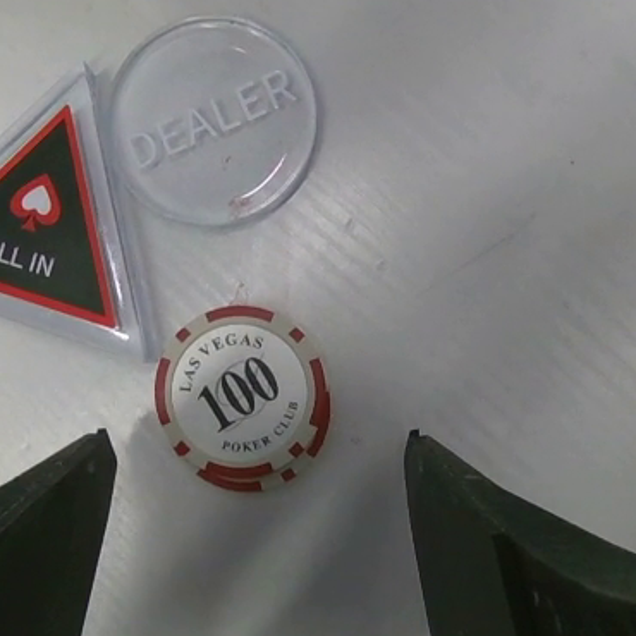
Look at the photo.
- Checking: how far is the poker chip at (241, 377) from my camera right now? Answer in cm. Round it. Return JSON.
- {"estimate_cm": 16}
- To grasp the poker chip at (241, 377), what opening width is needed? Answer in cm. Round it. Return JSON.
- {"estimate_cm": 4}
